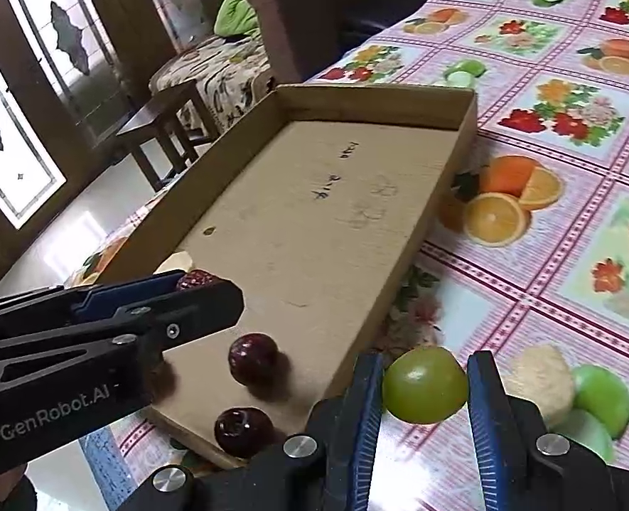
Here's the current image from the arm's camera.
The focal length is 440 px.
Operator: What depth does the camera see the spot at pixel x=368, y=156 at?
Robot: roughly 34.2 centimetres
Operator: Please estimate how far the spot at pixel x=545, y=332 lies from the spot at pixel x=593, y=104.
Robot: roughly 22.5 centimetres
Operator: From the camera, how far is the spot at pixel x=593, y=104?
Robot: roughly 29.5 centimetres
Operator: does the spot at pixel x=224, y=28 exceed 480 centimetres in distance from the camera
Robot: nope
